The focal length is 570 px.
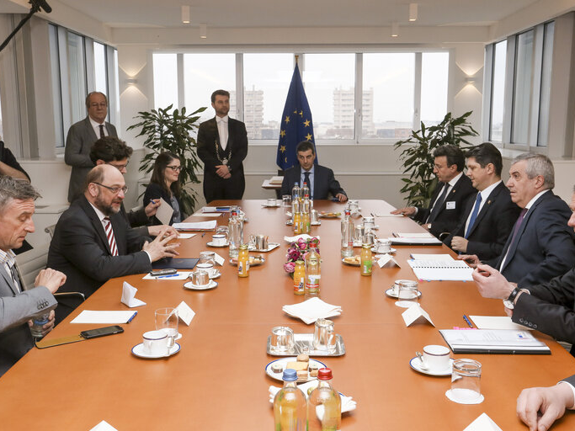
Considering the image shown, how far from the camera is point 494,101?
32.7 feet

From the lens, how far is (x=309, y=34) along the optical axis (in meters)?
9.61

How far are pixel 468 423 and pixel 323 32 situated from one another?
8.87 metres

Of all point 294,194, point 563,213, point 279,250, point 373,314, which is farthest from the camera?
point 294,194

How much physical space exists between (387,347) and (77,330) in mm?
1197

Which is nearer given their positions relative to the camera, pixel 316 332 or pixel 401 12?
pixel 316 332

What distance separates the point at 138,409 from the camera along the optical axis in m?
1.59

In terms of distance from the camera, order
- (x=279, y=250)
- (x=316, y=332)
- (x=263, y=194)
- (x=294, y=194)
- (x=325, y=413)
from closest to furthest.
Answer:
(x=325, y=413), (x=316, y=332), (x=279, y=250), (x=294, y=194), (x=263, y=194)

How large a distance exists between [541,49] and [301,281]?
697 cm

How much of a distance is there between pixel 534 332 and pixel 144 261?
6.44 ft

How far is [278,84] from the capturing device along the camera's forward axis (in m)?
10.5

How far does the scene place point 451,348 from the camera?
1996 mm

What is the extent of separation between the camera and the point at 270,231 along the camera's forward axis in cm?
441

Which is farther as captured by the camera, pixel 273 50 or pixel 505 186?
pixel 273 50

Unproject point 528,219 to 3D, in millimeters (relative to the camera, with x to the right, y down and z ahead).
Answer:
(1360, 21, 3227)

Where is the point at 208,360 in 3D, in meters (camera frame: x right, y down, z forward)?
(-0.27, 0.49, 1.93)

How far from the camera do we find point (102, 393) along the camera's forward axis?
169 centimetres

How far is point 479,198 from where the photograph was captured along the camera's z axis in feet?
14.0

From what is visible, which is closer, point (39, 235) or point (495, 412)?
point (495, 412)

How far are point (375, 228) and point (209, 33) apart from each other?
6.41 metres

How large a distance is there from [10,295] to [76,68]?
6984mm

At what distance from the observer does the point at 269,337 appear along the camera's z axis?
2071 millimetres

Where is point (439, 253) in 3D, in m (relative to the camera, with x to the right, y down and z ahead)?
(0.97, 0.25, 3.67)
